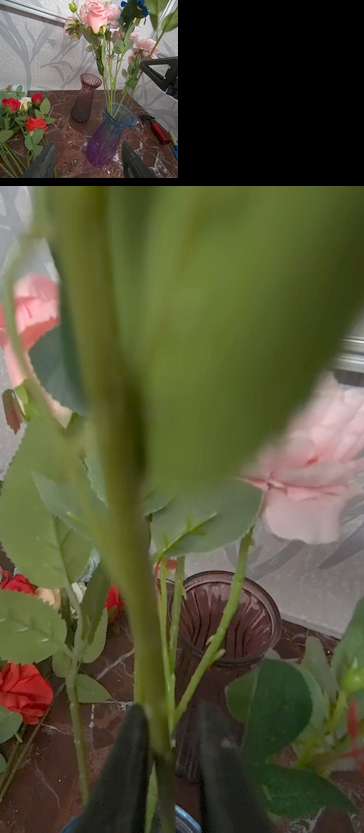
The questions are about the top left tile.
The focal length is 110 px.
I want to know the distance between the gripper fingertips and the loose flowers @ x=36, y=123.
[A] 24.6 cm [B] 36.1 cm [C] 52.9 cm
B
